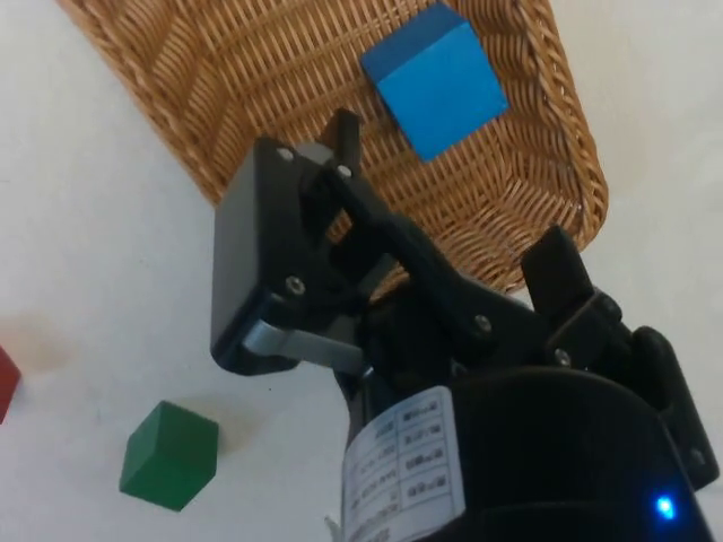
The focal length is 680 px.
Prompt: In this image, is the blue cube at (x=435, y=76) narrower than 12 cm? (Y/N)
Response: Y

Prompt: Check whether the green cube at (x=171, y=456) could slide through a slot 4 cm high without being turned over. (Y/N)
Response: N

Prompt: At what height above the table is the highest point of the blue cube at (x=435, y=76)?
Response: Approximately 6.0 cm

